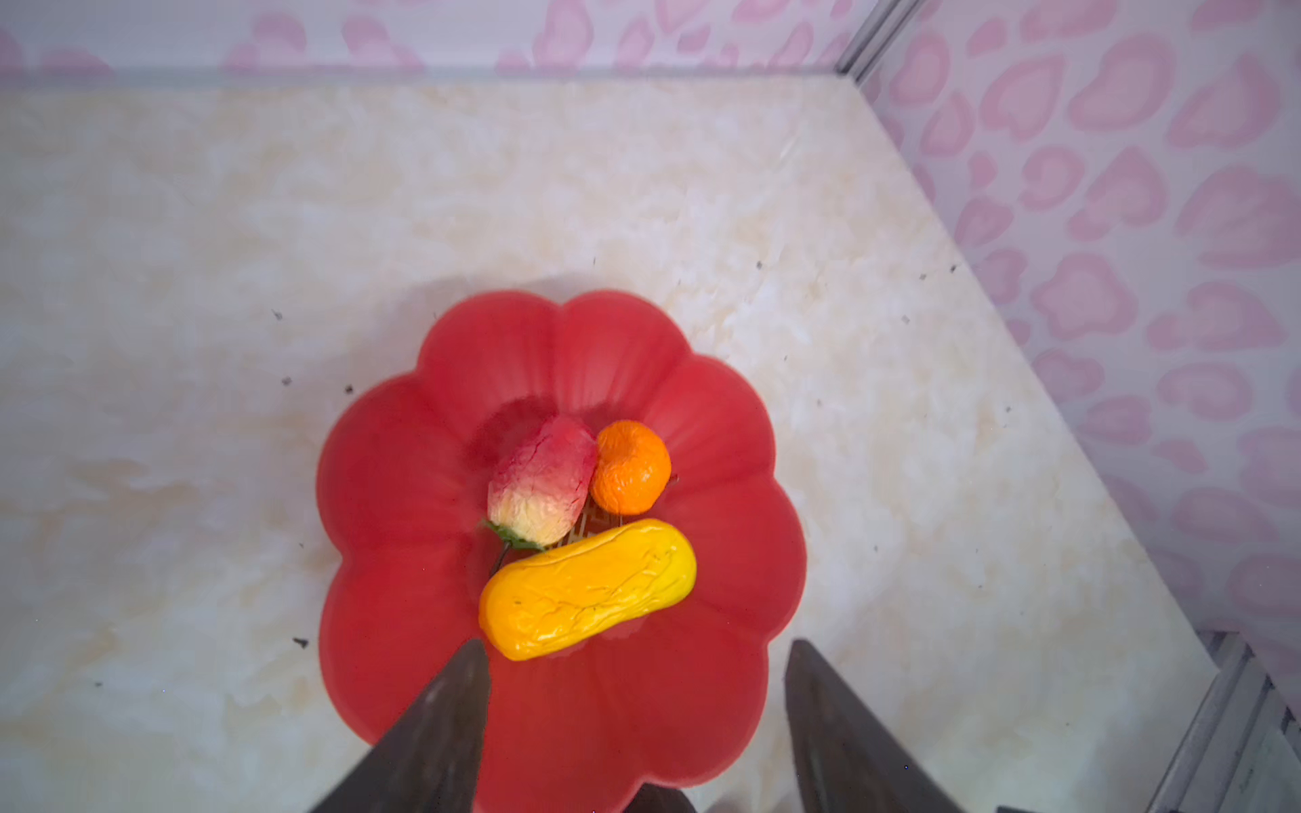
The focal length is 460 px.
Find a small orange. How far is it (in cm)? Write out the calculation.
Position in the image: (631, 467)
Endpoints: (597, 464), (671, 474)
Size in the image = √((671 − 597)² + (474 − 464)²) = 75 px
Physical size ≈ 4.3 cm
Depth = focal length × physical size ÷ size in the image = 460 × 4.3 ÷ 75 = 26.4 cm
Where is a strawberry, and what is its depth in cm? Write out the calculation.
Position in the image: (543, 482)
Endpoints: (515, 544), (570, 417)
Size in the image = √((570 − 515)² + (544 − 417)²) = 138 px
Physical size ≈ 7.0 cm
Depth = focal length × physical size ÷ size in the image = 460 × 7.0 ÷ 138 = 23.3 cm
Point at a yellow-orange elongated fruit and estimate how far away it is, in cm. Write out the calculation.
Position in the image: (588, 589)
Endpoints: (481, 626), (692, 550)
Size in the image = √((692 − 481)² + (626 − 550)²) = 224 px
Physical size ≈ 11.3 cm
Depth = focal length × physical size ÷ size in the image = 460 × 11.3 ÷ 224 = 23.2 cm
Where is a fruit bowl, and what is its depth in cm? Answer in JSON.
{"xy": [365, 452], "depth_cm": 21.5}
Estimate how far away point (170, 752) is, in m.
0.195
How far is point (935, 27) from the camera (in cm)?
53.3
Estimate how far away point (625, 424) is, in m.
0.277
